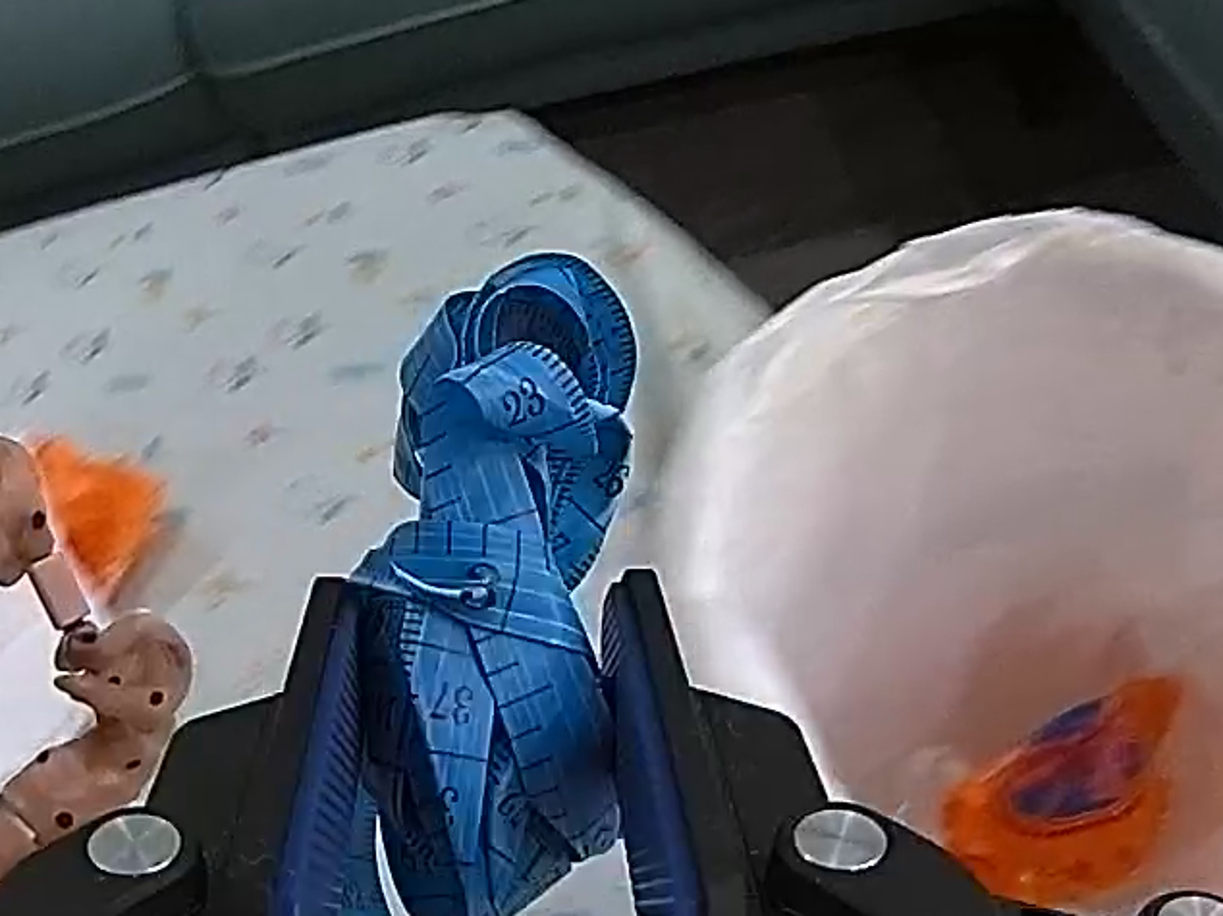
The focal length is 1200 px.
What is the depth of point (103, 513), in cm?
37.8
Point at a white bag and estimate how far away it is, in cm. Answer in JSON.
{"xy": [1021, 467], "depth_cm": 40.4}
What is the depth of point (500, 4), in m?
0.865
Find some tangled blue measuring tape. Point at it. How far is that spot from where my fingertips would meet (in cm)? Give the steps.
Where the fingertips would meet: at (497, 654), depth ~ 12.9 cm
Tangled blue measuring tape: at (475, 683), depth ~ 10.9 cm
Ahead = object depth - fingertip depth = 10.9 - 12.9 = -2.0 cm
Right of the fingertips ~ -0.2 cm
Down from the fingertips ~ -0.3 cm
Total distance = sqrt(ahead**2 + right**2 + down**2) = sqrt((-2.0)**2 + (-0.2)**2 + (-0.3)**2) = 2.0 cm
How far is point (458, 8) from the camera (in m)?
0.866
